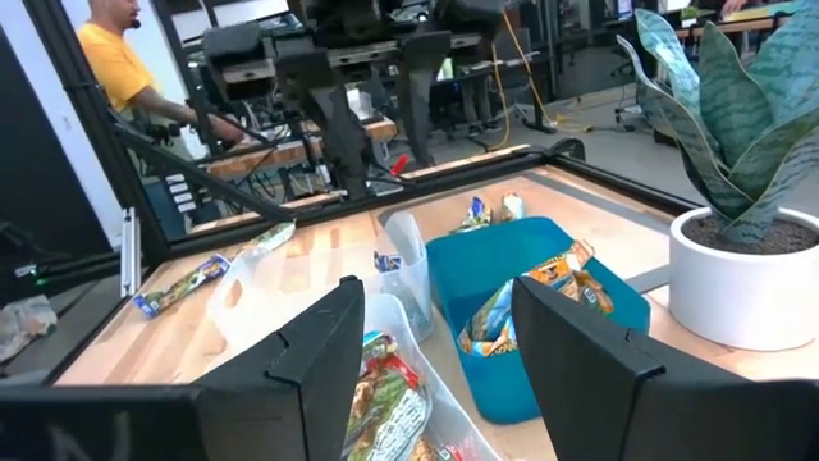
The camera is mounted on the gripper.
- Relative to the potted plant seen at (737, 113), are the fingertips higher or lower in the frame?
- Lower.
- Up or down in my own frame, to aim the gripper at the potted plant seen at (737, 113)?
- Up.
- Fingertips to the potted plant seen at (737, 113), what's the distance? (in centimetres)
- Around 27 cm.
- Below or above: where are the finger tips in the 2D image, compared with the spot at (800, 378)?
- Above.
